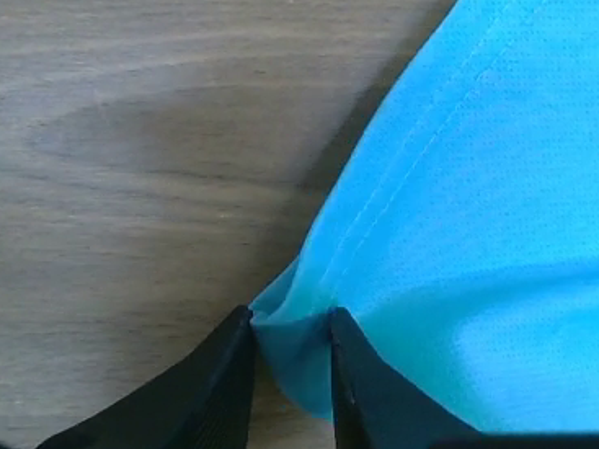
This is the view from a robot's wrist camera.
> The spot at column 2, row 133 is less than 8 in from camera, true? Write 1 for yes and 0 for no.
1
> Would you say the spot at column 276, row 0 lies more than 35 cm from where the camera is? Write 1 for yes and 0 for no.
0
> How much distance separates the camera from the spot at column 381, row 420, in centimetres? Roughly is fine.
Close to 8 cm.
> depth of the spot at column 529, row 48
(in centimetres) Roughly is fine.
15 cm or so.
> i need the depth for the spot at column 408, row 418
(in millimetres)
About 81 mm.
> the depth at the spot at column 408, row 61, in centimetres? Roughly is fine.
15 cm from the camera.
